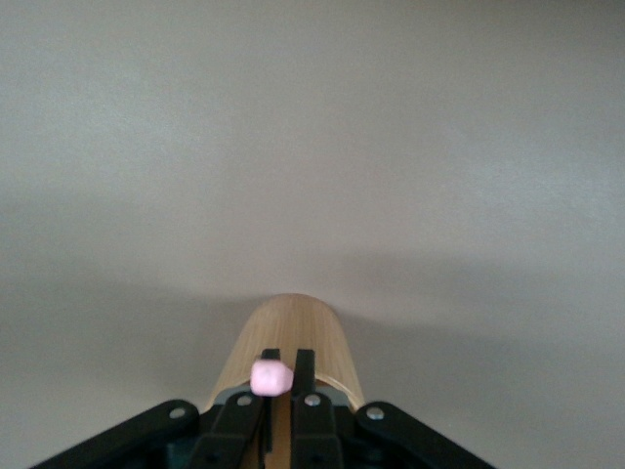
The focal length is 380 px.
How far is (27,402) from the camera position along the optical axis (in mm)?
300

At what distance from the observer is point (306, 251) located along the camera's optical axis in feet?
0.947

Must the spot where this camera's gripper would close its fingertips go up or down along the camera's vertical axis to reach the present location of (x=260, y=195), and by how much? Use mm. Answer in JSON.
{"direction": "up", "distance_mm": 90}

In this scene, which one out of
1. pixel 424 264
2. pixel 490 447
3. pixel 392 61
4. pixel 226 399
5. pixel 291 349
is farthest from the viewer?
pixel 490 447

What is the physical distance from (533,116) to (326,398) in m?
0.266

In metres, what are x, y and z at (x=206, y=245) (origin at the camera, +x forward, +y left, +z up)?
(0.286, 0.082, -0.007)

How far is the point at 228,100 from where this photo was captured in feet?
0.894

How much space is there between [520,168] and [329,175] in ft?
0.477

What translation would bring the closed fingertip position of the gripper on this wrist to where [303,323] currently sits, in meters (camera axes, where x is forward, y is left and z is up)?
(0.071, -0.004, 0.005)

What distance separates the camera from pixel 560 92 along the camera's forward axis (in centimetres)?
27.8

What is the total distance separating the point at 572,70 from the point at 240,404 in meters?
0.318

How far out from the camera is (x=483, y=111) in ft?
0.913

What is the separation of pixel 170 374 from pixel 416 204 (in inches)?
9.23

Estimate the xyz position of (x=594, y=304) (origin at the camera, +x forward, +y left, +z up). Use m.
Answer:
(0.300, -0.224, -0.055)

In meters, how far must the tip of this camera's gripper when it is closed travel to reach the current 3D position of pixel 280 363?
0.029

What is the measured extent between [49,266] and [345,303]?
0.749ft

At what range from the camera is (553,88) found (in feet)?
0.910

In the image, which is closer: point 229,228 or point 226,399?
point 226,399

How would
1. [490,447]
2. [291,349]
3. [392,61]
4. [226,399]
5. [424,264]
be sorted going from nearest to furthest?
[226,399] < [291,349] < [392,61] < [424,264] < [490,447]

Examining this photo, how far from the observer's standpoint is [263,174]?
11.03 inches

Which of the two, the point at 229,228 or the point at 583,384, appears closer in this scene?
the point at 229,228

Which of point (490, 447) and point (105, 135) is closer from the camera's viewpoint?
point (105, 135)

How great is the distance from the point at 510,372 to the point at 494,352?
0.023 m

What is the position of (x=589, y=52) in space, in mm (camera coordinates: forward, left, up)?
(275, -201, 135)

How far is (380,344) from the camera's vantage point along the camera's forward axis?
300 millimetres

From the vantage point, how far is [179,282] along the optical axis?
0.290 metres

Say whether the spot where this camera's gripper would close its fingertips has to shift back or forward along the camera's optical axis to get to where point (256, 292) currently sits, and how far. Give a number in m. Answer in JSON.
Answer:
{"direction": "forward", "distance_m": 0.128}
